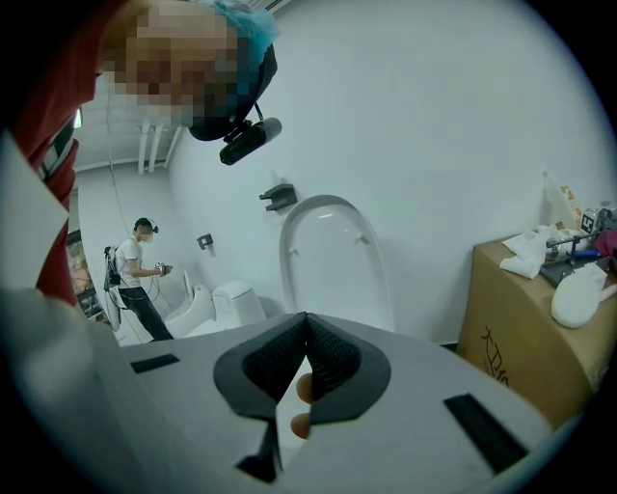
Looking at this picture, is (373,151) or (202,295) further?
(202,295)

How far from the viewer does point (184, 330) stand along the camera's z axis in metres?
1.052

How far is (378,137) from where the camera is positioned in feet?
1.451

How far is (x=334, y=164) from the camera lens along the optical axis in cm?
55.4

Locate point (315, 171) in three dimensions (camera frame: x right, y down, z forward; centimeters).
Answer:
(2.9, -31.2, 59.9)

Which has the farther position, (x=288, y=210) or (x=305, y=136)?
(x=288, y=210)

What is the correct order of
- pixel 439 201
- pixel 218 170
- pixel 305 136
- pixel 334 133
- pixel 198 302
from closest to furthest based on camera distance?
pixel 439 201, pixel 334 133, pixel 305 136, pixel 218 170, pixel 198 302

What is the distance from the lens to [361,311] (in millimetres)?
440

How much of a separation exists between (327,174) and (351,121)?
9.48 inches

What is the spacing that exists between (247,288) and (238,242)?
1.198 ft

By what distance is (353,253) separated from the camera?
0.440 metres

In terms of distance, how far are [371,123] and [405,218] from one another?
38.3 cm

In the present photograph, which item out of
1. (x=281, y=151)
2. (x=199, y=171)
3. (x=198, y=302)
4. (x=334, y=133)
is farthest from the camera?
(x=198, y=302)

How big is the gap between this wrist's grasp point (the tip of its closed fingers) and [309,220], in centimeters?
40.7

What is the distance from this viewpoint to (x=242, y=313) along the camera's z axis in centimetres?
75.3

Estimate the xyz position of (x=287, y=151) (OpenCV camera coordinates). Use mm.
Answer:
(-104, -437, 633)

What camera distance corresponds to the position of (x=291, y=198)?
0.687m

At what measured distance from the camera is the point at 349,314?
46.1 cm

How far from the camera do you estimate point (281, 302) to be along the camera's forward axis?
38.40 inches

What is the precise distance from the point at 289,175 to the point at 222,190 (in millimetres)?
627

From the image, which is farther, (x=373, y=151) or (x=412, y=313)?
(x=412, y=313)

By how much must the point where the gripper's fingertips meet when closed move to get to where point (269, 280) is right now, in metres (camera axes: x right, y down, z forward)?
(-0.265, 0.207, 0.852)

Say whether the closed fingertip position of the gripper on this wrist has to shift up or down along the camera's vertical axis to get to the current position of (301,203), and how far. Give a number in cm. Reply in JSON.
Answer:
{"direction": "up", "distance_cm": 18.5}

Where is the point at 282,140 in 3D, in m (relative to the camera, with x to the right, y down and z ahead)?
(-0.129, -0.503, 0.625)

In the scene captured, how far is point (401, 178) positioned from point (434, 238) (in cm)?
25.4

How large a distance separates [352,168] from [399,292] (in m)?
0.565

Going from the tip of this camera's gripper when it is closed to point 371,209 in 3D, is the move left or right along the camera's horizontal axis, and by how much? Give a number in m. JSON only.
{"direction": "right", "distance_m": 0.251}
